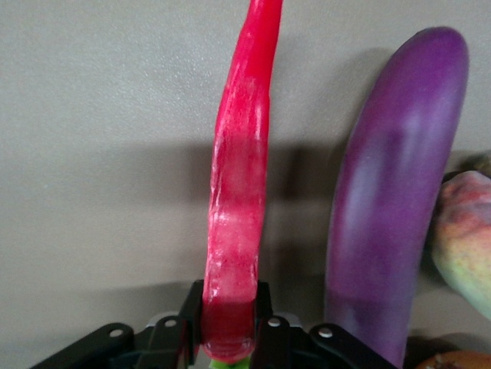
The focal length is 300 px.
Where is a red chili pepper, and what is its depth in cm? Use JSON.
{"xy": [238, 197], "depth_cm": 12.4}
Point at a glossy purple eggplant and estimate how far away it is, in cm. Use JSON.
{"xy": [400, 144], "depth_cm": 11.1}
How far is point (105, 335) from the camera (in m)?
0.107
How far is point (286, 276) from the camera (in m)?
0.158
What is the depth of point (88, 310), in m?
0.156
